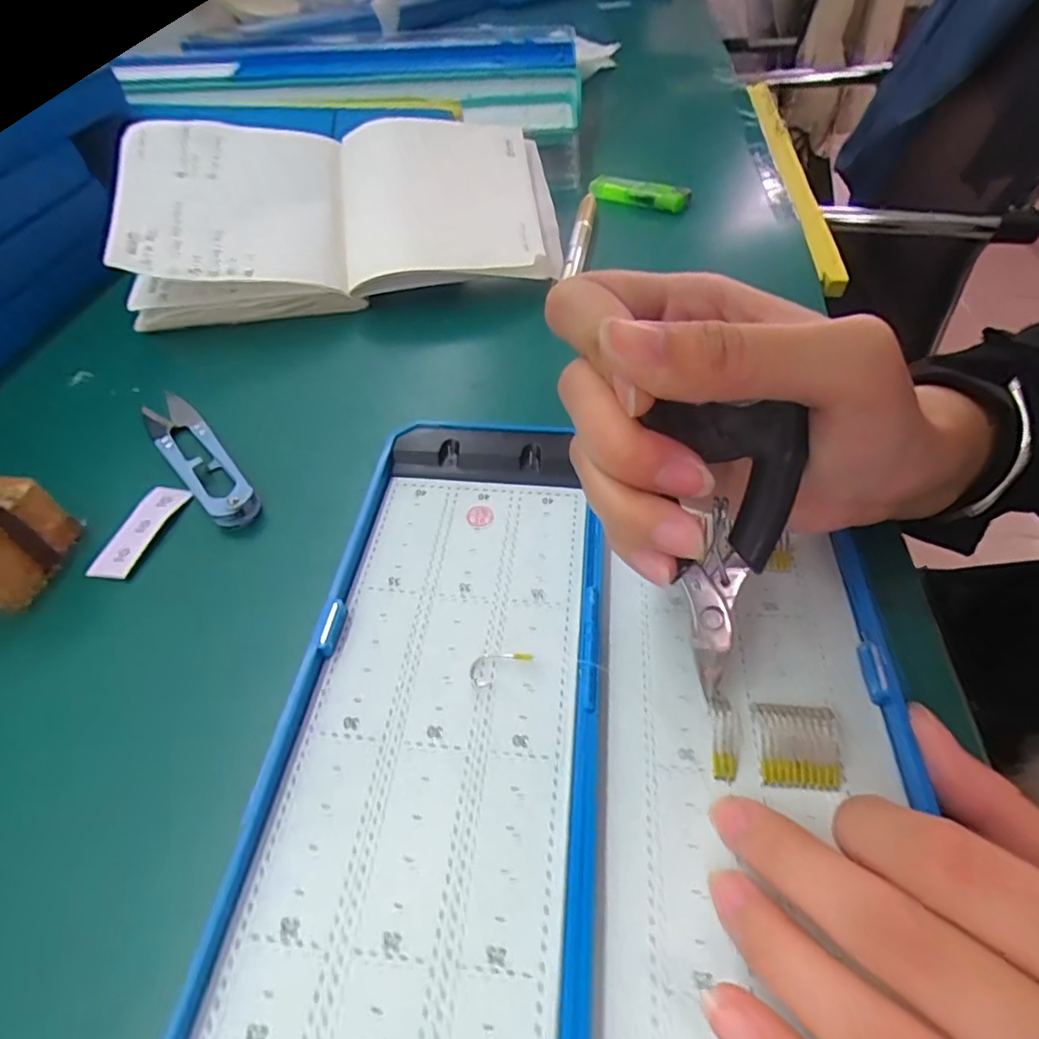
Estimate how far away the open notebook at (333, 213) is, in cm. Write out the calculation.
Edges: (103, 251), (554, 205)
Actual span ≈ 26.8 cm
Apparent span = √((554 - 103)² + (251 - 205)²) = 453 px
Focal length ≈ 580 px
Depth = focal length × actual span / apparent span = 580 × 26.8 / 453 = 34.3 cm
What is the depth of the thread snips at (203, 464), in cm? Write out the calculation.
Edges: (165, 396), (254, 521)
Actual span ≈ 6.8 cm
Apparent span = √((254 - 165)² + (521 - 396)²) = 153 px
Depth = focal length × actual span / apparent span = 580 × 6.8 / 153 = 25.8 cm
